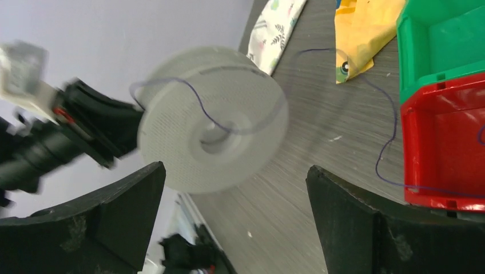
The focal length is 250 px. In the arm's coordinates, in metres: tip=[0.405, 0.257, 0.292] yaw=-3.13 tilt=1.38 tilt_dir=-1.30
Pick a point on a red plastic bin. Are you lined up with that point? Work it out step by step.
Red plastic bin: at (443, 109)
Where the gripper would land if lowered vertically: (415, 201)
Gap right in the picture: about 0.060 m
Gap up in the picture: about 0.095 m
Picture right, in the arm's axes = (cos(yaw), sin(yaw)) = (cos(-3.13), sin(-3.13)) = (-1.000, -0.012)
Picture up, in the arm's axes = (-sin(yaw), cos(yaw)) = (0.012, -1.000)
Move = gap right * picture right + gap up * picture up = 0.060 * (-1.000, -0.012) + 0.095 * (0.012, -1.000) = (-0.059, -0.096) m
New position = tip + move = (0.405, 0.257) + (-0.059, -0.096) = (0.346, 0.161) m
Distance to move = sqrt((-0.059)^2 + (-0.096)^2) = 0.113 m
Lined up (within 0.02 m)? 0.113 >= 0.02, so no
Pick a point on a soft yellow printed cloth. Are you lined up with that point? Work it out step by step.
Soft yellow printed cloth: at (366, 17)
Where the gripper would land if lowered vertically: (415, 201)
Gap right in the picture: about 0.010 m, after correcting for the viewing angle (in raw pixels, the point is left of the landing spot)
Gap up in the picture: about 0.276 m
Picture right, in the arm's axes = (cos(yaw), sin(yaw)) = (cos(-3.13), sin(-3.13)) = (-1.000, -0.012)
Picture up, in the arm's axes = (-sin(yaw), cos(yaw)) = (0.012, -1.000)
Move = gap right * picture right + gap up * picture up = 0.010 * (-1.000, -0.012) + 0.276 * (0.012, -1.000) = (-0.007, -0.276) m
New position = tip + move = (0.405, 0.257) + (-0.007, -0.276) = (0.398, -0.019) m
Distance to move = sqrt((-0.007)^2 + (-0.276)^2) = 0.276 m
Lined up (within 0.02 m)? 0.276 >= 0.02, so no
